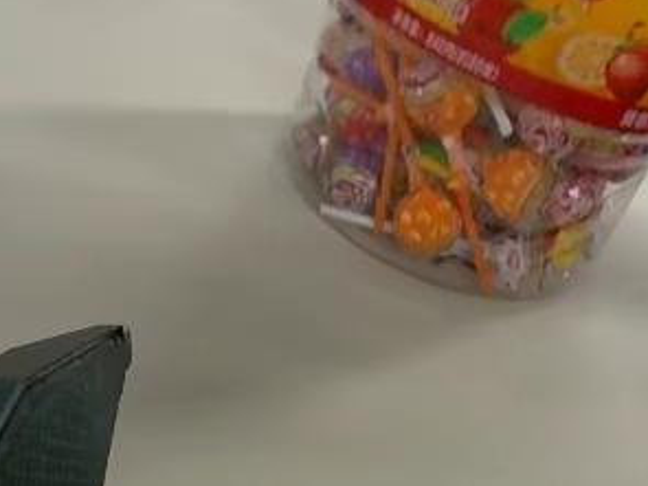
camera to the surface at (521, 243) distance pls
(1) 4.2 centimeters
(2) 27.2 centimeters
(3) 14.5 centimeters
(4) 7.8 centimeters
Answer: (2) 27.2 centimeters
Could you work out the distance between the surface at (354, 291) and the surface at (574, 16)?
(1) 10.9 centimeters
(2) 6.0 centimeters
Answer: (1) 10.9 centimeters
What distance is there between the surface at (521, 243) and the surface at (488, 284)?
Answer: 1.9 centimeters.
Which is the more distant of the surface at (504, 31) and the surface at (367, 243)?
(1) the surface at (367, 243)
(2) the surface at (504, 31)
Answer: (1) the surface at (367, 243)
